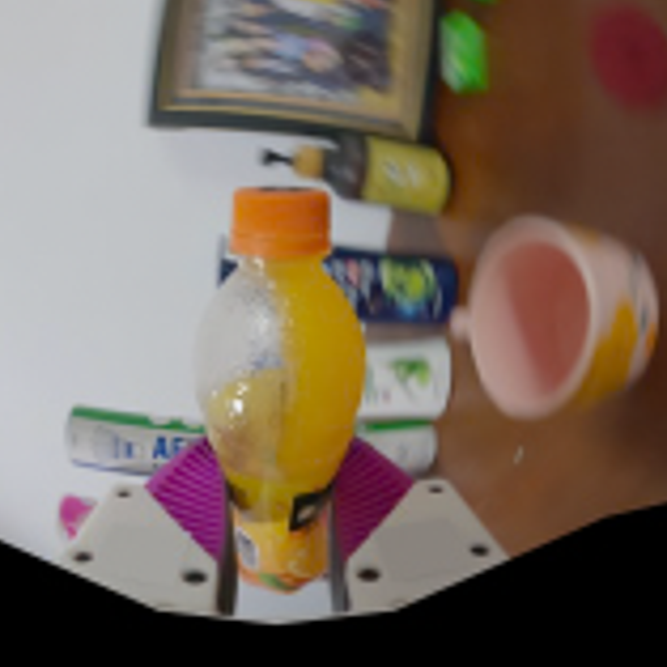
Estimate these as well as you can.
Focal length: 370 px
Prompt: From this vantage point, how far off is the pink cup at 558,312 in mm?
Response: 223 millimetres.

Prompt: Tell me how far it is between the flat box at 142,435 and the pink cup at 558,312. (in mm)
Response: The distance is about 367 millimetres.

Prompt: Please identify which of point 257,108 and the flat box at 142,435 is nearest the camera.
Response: The flat box at 142,435, it seems.

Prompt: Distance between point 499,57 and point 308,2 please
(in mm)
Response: They're about 235 millimetres apart.

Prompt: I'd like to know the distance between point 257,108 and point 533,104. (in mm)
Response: ~303 millimetres

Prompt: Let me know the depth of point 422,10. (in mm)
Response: It's roughly 310 millimetres from the lens.

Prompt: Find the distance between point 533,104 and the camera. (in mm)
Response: The depth is 239 millimetres.

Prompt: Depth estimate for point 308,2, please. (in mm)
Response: I'd estimate 307 millimetres.

